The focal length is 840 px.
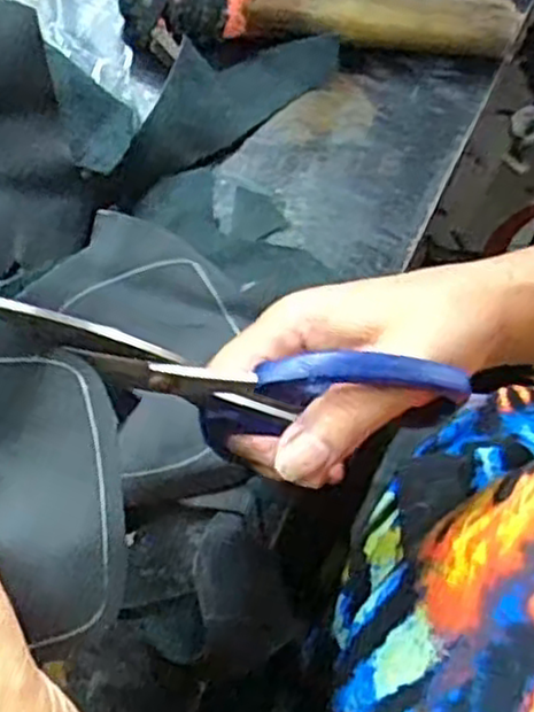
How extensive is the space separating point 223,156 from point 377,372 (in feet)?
0.697

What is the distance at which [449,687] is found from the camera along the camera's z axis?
0.331m

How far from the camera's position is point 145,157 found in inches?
16.86

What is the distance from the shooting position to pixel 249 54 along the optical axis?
0.473m

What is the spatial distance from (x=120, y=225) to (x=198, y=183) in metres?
0.062

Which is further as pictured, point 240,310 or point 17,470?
point 240,310

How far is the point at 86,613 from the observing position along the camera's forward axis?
0.257 m

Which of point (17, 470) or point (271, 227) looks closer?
point (17, 470)

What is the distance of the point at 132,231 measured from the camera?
0.411 meters

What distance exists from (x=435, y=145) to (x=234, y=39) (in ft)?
0.412

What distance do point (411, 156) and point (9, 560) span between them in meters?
0.321

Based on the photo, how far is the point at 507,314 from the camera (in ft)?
1.085

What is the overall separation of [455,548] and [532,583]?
0.055m

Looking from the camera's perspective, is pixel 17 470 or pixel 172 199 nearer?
pixel 17 470

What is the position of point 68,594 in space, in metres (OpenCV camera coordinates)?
(-0.062, 0.073, 0.254)

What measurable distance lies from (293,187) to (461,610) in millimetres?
235

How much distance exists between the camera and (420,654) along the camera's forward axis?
0.352 metres

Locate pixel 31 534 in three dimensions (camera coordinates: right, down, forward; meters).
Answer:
(-0.073, 0.055, 0.256)

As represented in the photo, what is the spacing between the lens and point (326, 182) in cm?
46.3

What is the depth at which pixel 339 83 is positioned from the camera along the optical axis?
48.3 cm

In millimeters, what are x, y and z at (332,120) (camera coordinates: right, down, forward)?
(35, -131, 474)
